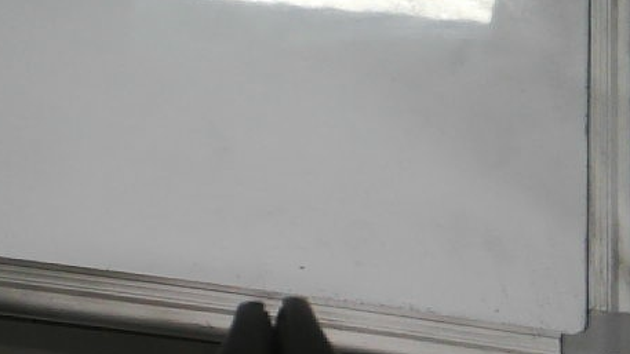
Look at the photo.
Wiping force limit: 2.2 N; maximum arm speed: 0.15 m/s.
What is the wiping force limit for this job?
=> 2.2 N
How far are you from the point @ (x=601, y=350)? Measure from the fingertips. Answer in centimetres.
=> roughly 20.2 centimeters
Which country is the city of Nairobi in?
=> Kenya
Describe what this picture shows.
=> A close view of the lower right part of a blank whiteboard with a metal frame, with two dark gripper fingertips at the bottom edge.
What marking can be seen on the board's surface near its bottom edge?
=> A small dark speck
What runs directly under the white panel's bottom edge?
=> A metal frame rail
